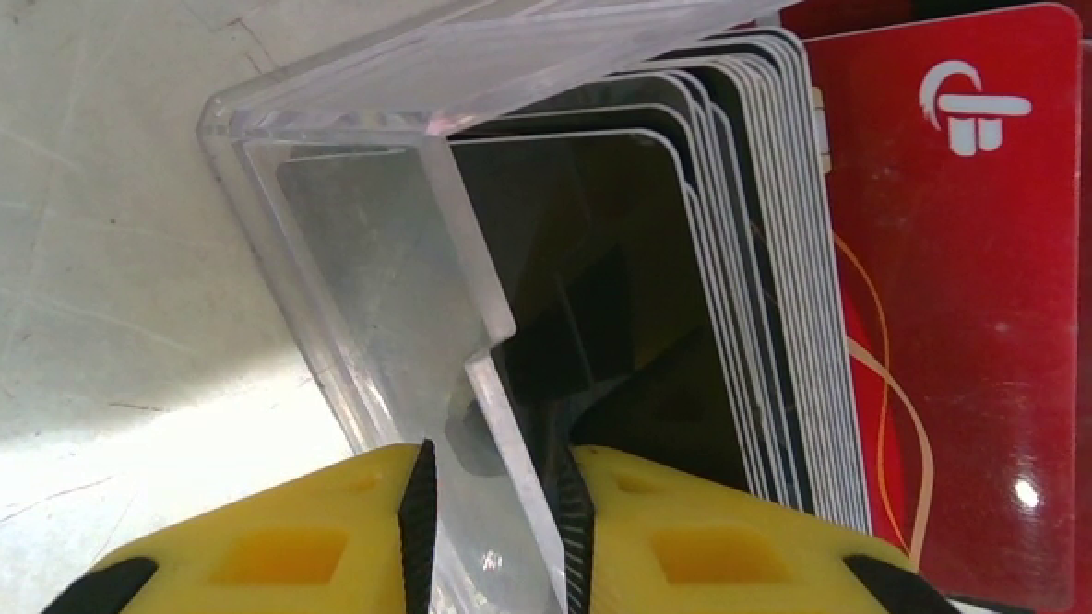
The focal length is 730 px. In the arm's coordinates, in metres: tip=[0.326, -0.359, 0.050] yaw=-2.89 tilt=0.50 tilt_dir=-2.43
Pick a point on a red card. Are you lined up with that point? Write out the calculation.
Red card: at (950, 113)
Where the gripper would land: (497, 482)
Gap right in the picture ~ 0.037 m
Gap up in the picture ~ 0.048 m
Picture right, in the arm's axes = (cos(yaw), sin(yaw)) = (cos(-2.89), sin(-2.89)) = (-0.969, -0.249)
Picture up, in the arm's axes = (-sin(yaw), cos(yaw)) = (0.249, -0.969)
Move = gap right * picture right + gap up * picture up = 0.037 * (-0.969, -0.249) + 0.048 * (0.249, -0.969) = (-0.024, -0.056) m
Goal = tip + move = (0.326, -0.359) + (-0.024, -0.056) = (0.302, -0.415) m
Length of the move = sqrt((-0.024)**2 + (-0.056)**2) = 0.061 m
Lined up (within 0.02 m)? 0.061 >= 0.02, so no
